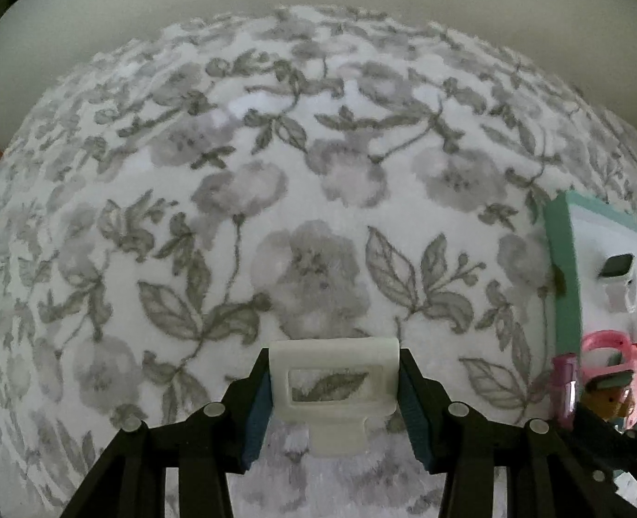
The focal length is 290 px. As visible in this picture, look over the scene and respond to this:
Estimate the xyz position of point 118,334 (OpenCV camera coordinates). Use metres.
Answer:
(-0.140, 0.048, 0.157)

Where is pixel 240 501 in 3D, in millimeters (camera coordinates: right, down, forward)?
(-51, 145, 122)

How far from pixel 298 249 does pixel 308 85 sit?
153 mm

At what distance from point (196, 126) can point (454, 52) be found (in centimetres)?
29.1

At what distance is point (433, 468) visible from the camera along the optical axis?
59 millimetres

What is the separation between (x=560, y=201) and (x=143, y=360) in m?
0.311

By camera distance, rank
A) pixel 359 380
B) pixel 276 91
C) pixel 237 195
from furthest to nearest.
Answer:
pixel 276 91
pixel 237 195
pixel 359 380

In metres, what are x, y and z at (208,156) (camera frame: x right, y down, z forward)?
(-0.084, -0.079, 0.197)

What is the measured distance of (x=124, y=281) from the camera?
168 millimetres

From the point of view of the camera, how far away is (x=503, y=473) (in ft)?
0.387

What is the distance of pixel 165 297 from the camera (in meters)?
0.164

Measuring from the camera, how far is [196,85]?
0.754ft

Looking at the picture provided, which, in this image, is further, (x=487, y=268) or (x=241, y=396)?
(x=487, y=268)

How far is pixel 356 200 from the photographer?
179 millimetres

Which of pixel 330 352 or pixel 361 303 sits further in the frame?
pixel 361 303

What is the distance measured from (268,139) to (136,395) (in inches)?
7.95

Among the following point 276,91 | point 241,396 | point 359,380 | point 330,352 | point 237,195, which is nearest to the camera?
point 241,396

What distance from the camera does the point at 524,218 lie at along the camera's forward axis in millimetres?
173

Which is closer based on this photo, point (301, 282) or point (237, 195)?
point (301, 282)

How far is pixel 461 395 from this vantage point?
5.49 inches

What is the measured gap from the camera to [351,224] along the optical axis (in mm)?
174

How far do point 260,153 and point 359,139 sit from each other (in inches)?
2.83

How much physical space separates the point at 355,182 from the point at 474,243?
0.293 ft
